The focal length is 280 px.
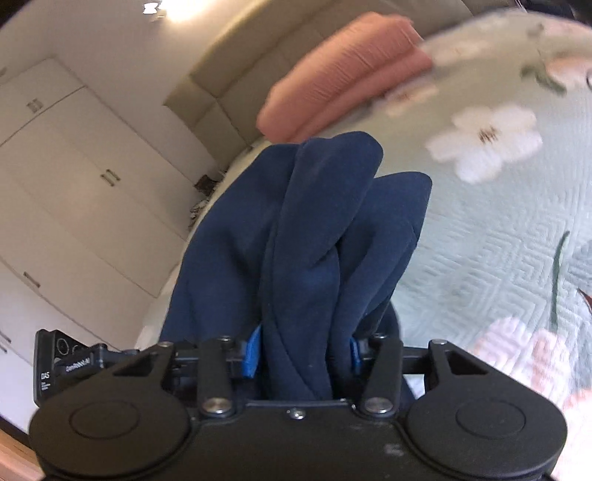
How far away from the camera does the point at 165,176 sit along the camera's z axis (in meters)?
1.774

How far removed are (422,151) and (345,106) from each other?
1.345 feet

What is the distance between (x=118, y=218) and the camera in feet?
4.633

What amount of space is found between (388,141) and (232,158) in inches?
46.61

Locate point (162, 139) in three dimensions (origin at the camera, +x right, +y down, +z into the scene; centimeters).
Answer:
(-97.7, -86.4, 167.1)

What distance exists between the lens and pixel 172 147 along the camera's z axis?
1.712 metres

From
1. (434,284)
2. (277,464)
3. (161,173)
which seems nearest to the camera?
(277,464)

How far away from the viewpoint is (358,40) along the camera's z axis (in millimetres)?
571

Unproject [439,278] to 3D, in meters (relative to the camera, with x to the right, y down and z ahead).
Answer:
(0.143, 0.019, 0.253)

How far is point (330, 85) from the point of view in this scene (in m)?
0.666

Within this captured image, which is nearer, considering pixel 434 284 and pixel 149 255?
pixel 434 284

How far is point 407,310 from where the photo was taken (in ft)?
0.851

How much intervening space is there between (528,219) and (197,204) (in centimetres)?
200.5

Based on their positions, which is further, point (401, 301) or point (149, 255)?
point (149, 255)

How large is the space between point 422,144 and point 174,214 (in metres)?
1.750

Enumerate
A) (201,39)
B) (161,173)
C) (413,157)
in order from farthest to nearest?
(161,173), (201,39), (413,157)

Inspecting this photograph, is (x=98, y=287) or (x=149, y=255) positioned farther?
(x=149, y=255)

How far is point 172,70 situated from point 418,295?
183.3cm

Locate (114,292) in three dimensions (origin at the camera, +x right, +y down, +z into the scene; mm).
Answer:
(-1018, 183, 1266)

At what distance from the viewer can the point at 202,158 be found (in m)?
1.770

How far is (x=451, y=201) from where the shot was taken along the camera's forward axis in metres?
0.300

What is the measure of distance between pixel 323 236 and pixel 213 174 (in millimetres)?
1928

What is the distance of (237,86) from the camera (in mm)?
1169
